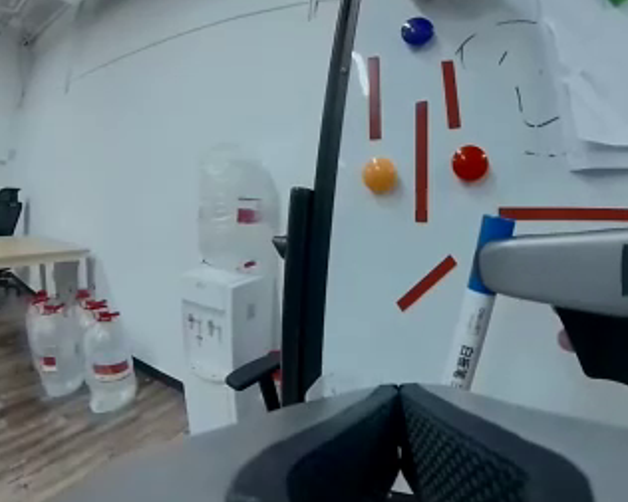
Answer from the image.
Question: Distance of pixel column 473, row 66 from the lens, in feet? Just the number.
Answer: 0.7

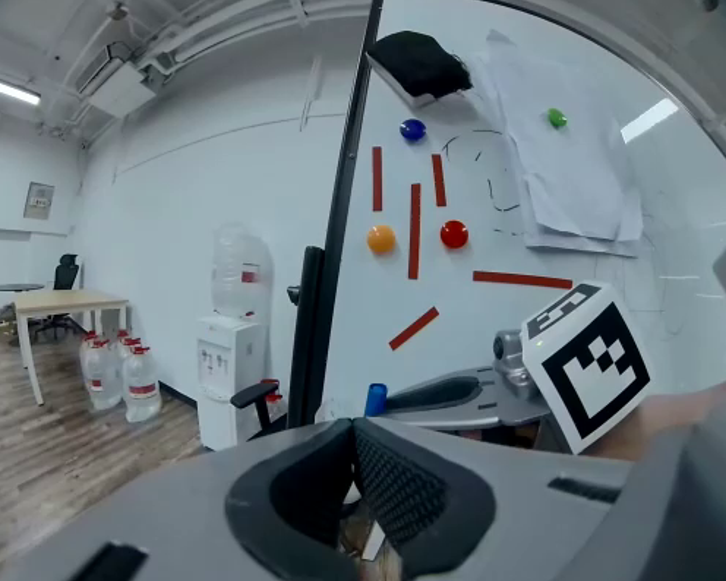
Question: Distance of pixel column 202, row 259 from the lens, in feet? Just the number.
Answer: 4.3

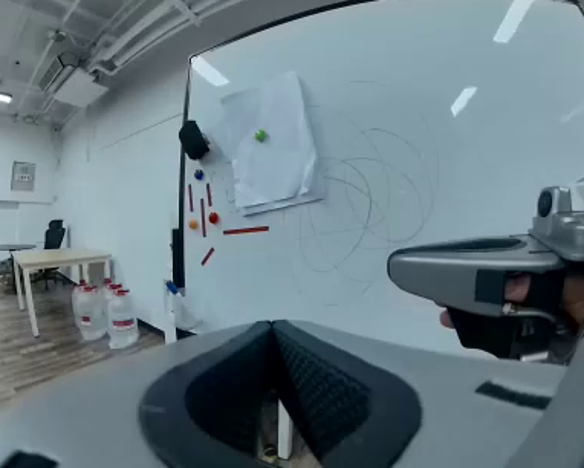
Question: Distance of pixel column 182, row 11 from the lens, in feet? Just the number.
Answer: 3.8

